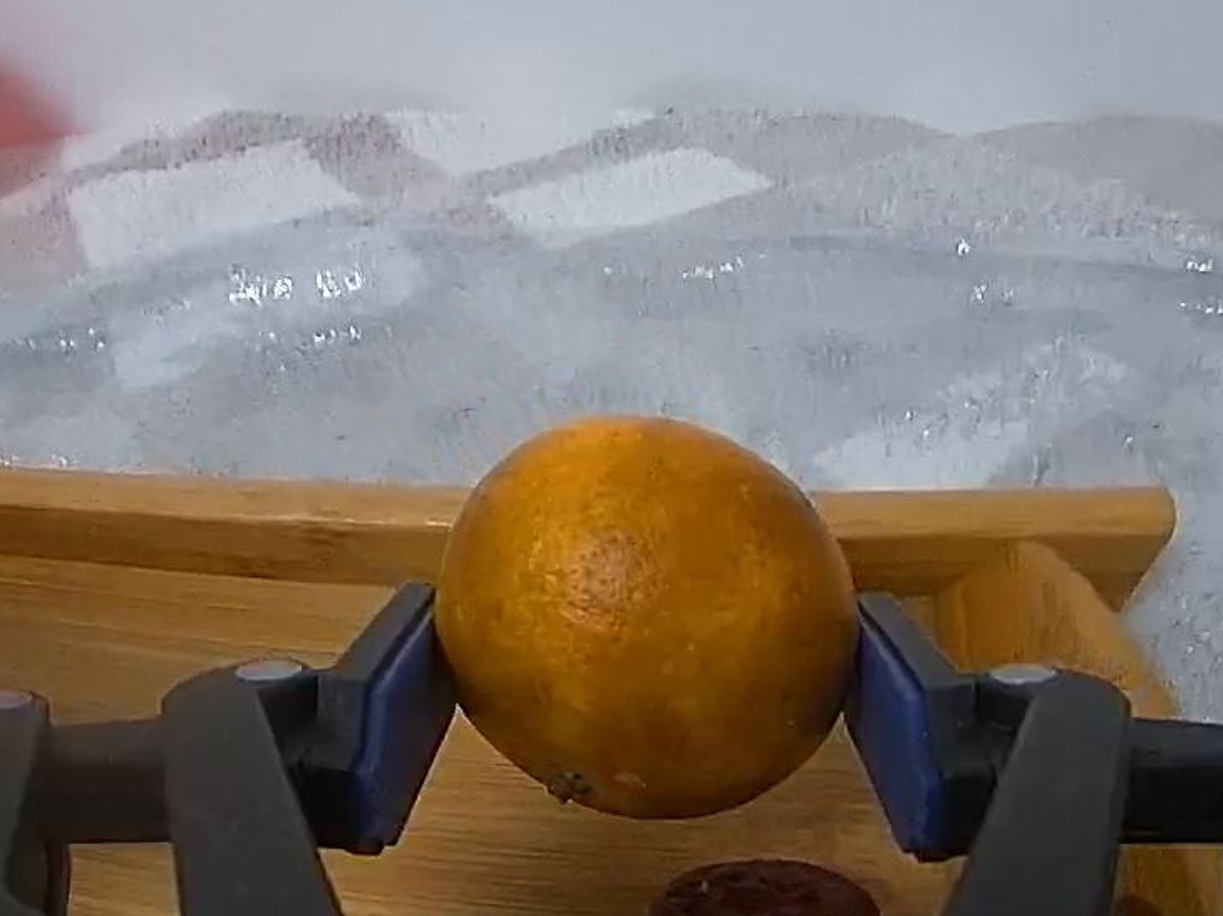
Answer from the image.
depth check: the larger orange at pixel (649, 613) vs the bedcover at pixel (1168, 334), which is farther the bedcover
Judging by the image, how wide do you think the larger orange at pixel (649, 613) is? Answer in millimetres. 43 millimetres
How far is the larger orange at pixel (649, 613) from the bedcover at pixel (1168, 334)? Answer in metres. 0.232 metres
